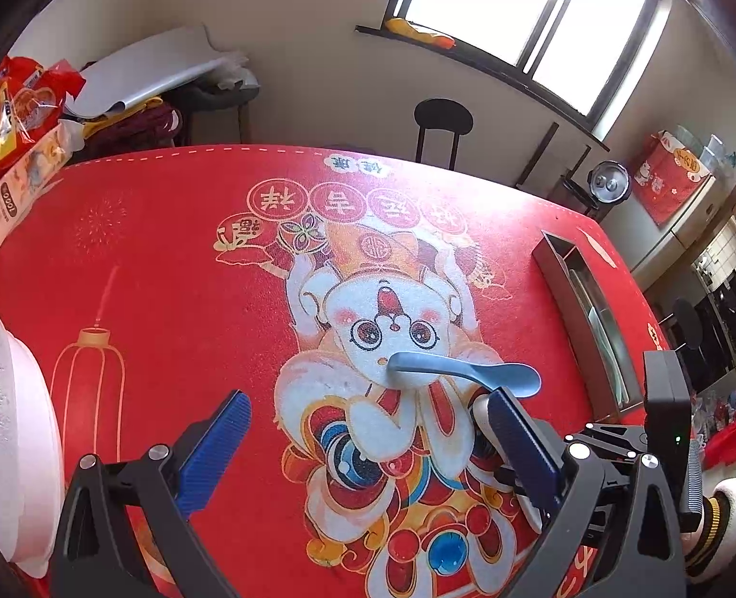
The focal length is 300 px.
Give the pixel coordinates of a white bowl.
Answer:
[16, 417]

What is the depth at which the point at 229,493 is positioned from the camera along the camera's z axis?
0.148m

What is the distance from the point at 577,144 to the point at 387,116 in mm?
1113

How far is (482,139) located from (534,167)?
401 millimetres

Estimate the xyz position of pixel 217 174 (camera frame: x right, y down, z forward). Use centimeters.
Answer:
(-19.6, -16.3, 32.4)

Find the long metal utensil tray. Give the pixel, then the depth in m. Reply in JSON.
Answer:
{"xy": [560, 298], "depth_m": 0.341}

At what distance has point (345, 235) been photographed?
31.3 centimetres

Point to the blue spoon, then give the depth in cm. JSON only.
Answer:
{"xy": [465, 373], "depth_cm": 23.0}

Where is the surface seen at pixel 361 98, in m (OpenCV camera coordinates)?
(-0.025, -0.765, 0.939)

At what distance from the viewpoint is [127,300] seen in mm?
200

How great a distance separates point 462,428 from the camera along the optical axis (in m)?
0.219

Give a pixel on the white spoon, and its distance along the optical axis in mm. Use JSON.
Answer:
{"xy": [479, 408], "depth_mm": 224}

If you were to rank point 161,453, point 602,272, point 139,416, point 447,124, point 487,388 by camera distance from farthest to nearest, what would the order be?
point 447,124 → point 602,272 → point 487,388 → point 139,416 → point 161,453

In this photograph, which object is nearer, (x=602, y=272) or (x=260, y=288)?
(x=260, y=288)

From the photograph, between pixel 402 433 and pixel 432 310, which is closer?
pixel 402 433

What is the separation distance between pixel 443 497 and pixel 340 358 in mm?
139

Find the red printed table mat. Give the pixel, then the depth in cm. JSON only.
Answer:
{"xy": [169, 284], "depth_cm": 22.2}

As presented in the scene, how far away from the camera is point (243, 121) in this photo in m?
0.842

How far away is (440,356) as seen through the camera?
231 mm

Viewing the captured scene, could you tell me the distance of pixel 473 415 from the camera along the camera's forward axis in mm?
227

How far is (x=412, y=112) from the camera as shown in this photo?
1.018 meters
